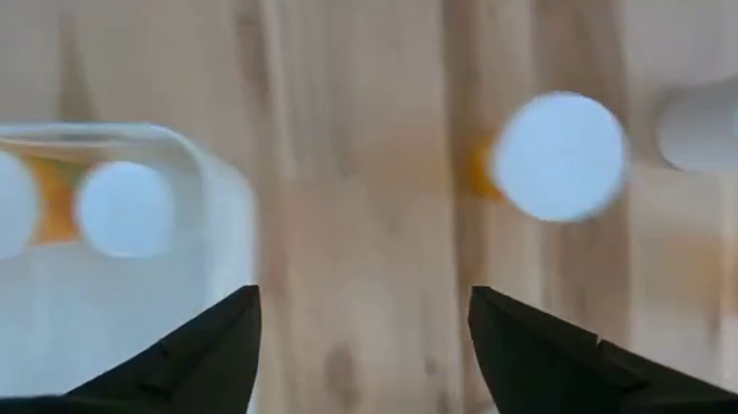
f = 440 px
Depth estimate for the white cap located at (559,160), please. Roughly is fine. Approximately 16 cm
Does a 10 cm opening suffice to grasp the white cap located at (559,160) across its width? Yes
